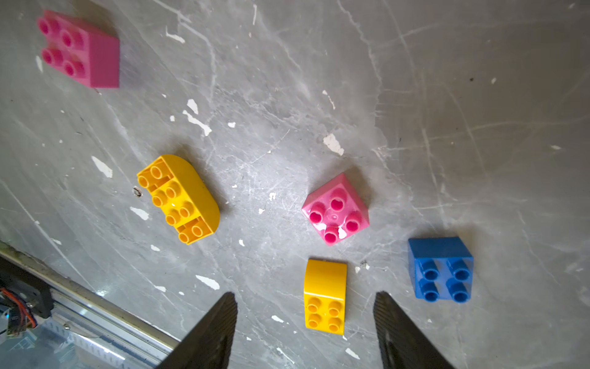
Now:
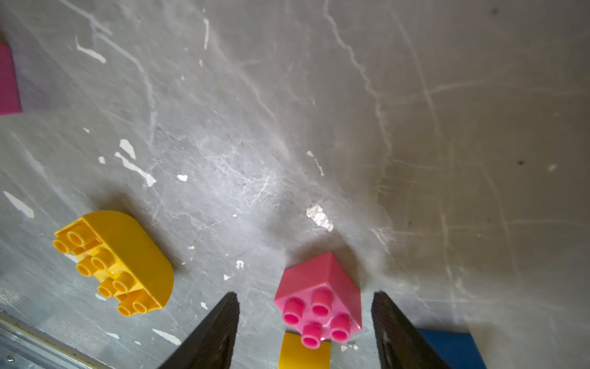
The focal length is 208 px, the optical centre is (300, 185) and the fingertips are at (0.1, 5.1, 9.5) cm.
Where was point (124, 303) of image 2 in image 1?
[183, 232]
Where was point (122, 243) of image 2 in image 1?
[186, 179]
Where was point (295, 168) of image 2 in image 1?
[314, 105]
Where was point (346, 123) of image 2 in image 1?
[349, 65]
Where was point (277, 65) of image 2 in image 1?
[302, 29]
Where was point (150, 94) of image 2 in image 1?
[213, 62]
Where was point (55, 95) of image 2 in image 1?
[145, 71]
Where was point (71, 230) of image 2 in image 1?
[154, 165]
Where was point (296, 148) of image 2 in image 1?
[315, 89]
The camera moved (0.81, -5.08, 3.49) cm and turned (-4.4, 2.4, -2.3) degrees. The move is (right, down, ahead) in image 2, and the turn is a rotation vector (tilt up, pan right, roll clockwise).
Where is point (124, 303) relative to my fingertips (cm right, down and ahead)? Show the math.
In image 1: (183, 232)
Lens distortion: small
With the camera's turn undone = (183, 232) rotated by (4.4, -2.4, 2.3) degrees = (171, 211)
Parallax in y = 211 - 303 = -92 px
Pixels from centre = 211 - 185 = 26 px
Depth = (focal length · move down - pixels from centre · move ahead) / parallax = (208 · (-5.08) - 26 · 3.49) / (-92) = (-1056.64 - 90.74) / (-92) = -1147.38 / (-92) = 12.5 cm
Right of the camera ≈ -10.7 cm
Down from the camera ≈ 6.7 cm
Offset = (right, down, depth) - fingertips = (-10.7, 6.7, 12.5) - (0.1, 5.1, 9.5) = (-10.8, 1.6, 3.0) cm
If I closed now, would that point be between the fingertips? no
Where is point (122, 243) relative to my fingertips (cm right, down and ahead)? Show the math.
In image 1: (186, 179)
Lens distortion: small
With the camera's turn undone = (186, 179) rotated by (4.4, -2.4, 2.3) degrees = (174, 158)
Parallax in y = 158 - 243 = -85 px
Pixels from centre = 158 - 185 = -27 px
Depth = (focal length · move down - pixels from centre · move ahead) / parallax = (208 · (-5.08) - (-27) · 3.49) / (-85) = (-1056.64 - (-94.23)) / (-85) = -962.41 / (-85) = 11.3 cm
Right of the camera ≈ -9.7 cm
Down from the camera ≈ 3.0 cm
Offset = (right, down, depth) - fingertips = (-9.7, 3.0, 11.3) - (0.1, 5.1, 9.5) = (-9.8, -2.1, 1.8) cm
If I closed now, would that point be between the fingertips? no
